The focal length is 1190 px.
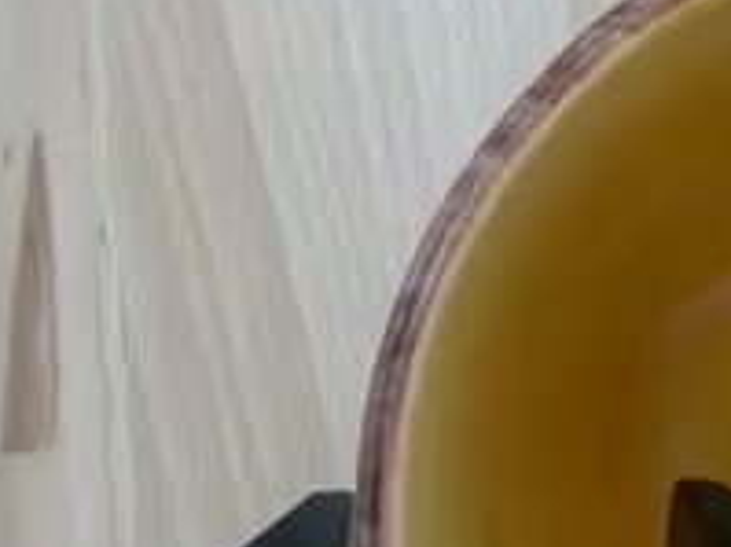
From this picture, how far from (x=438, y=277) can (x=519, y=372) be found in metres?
0.020

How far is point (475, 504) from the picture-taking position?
102 millimetres

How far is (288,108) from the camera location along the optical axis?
0.213 m

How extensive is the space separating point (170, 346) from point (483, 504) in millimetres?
112

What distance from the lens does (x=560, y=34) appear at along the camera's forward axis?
206mm

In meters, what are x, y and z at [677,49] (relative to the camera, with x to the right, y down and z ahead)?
(0.025, -0.018, 0.095)

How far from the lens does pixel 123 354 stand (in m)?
0.208

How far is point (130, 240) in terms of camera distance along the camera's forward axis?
0.699 ft

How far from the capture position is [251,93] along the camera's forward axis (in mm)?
216

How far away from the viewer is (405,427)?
0.090 metres

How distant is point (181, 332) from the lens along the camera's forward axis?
8.12 inches

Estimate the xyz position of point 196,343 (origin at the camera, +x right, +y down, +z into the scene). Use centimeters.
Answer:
(-2.9, 1.2, 20.5)

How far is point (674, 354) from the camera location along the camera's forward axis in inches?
5.06

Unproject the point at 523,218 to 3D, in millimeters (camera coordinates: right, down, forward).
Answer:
(13, -4, 98)
